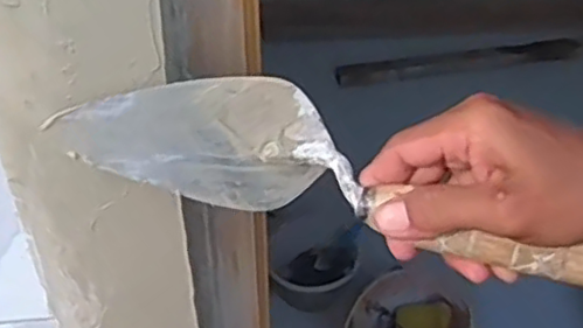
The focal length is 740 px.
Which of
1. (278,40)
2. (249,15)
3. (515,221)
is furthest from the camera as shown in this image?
(278,40)

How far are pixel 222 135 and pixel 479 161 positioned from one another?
14.6 cm

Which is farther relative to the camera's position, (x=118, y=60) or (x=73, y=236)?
(x=73, y=236)

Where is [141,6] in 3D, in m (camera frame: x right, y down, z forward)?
(-0.078, -0.082, 0.386)

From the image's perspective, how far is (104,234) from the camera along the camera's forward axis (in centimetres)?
48.7

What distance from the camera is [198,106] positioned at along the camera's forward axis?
411mm

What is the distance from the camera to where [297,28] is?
2.608 m

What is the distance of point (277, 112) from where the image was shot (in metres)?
0.415

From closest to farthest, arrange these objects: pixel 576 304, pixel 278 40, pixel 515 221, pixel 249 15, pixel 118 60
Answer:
pixel 515 221
pixel 118 60
pixel 249 15
pixel 576 304
pixel 278 40

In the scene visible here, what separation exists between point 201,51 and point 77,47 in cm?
9.6

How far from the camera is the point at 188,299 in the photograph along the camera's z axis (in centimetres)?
53.7

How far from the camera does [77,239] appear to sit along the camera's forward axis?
1.593ft

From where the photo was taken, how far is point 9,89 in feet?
1.333

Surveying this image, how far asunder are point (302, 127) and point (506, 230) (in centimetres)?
13.1

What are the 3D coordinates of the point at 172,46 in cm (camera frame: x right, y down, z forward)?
(-7.5, -7.5, 47.0)

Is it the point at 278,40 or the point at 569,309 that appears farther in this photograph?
the point at 278,40

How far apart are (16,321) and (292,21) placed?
207.6cm

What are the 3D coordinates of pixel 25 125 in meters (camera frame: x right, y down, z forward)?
(-0.151, -0.022, 0.419)

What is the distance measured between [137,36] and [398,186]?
161mm

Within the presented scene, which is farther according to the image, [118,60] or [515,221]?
[118,60]

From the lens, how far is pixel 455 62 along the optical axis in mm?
2741

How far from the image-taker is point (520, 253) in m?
0.379

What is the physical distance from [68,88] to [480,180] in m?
0.228
